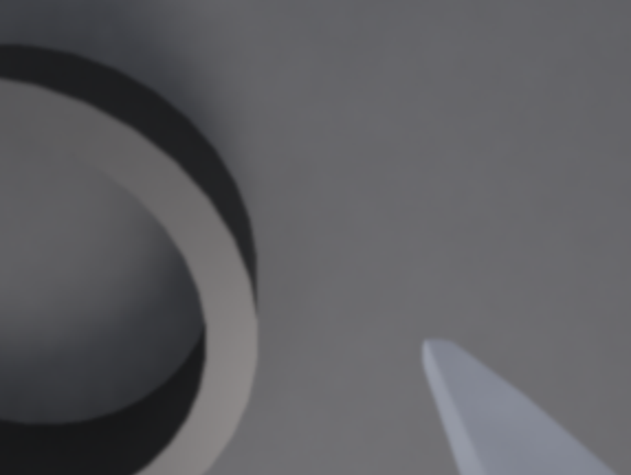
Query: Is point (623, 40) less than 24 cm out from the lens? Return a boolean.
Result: True
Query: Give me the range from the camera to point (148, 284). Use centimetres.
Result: Close to 15.0 cm.
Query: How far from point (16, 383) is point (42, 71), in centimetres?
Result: My estimate is 7.6 cm.
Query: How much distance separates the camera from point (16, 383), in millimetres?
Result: It's 158 mm away.
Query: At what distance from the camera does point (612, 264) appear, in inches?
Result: That's 6.1 in.
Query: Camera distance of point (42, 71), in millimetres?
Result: About 113 mm.
